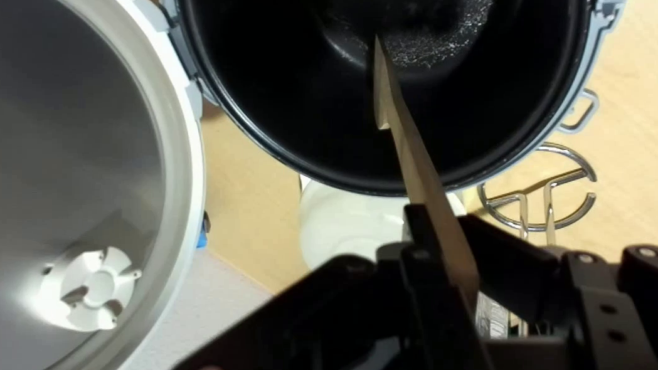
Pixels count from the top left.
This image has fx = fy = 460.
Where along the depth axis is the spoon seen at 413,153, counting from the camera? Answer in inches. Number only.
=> 7.6
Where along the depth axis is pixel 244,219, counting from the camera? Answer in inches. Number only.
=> 29.6
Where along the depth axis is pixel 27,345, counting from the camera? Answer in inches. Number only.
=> 9.6
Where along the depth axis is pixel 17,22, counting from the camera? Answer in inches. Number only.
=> 9.4
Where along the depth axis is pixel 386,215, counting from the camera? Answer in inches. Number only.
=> 18.6
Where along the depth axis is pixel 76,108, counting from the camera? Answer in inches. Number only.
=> 10.5
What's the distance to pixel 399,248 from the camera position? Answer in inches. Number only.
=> 5.4
